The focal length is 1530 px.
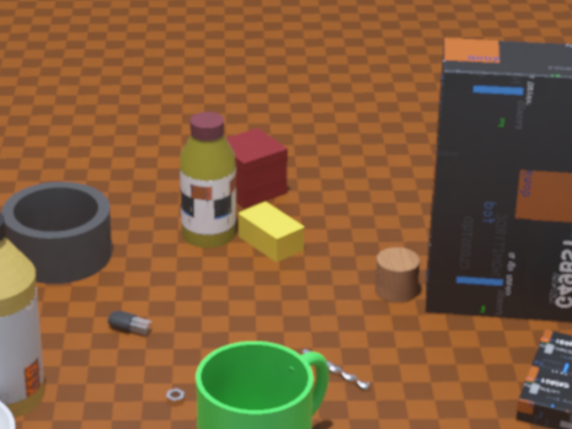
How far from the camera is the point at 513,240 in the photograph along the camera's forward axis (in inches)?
49.88

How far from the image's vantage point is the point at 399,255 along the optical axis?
132.7 centimetres

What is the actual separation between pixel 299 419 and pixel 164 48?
2.504 ft

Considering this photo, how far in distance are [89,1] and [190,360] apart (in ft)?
2.41

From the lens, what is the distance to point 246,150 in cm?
144.6

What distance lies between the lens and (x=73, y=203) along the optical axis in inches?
54.90

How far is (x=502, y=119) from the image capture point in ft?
3.97

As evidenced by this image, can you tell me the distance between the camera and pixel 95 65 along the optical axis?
1.71 m

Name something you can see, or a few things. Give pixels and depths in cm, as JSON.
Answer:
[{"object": "cylinder", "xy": [397, 274], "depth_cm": 130.9}, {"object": "block", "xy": [271, 231], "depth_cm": 137.1}]

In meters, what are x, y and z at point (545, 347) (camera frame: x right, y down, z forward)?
(0.207, 0.106, 1.240)

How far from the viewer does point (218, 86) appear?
166.8 cm

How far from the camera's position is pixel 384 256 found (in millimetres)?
1325

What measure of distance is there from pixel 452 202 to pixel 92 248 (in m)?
0.32

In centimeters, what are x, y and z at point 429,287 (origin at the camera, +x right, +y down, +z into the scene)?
(12.1, 6.1, 129.9)
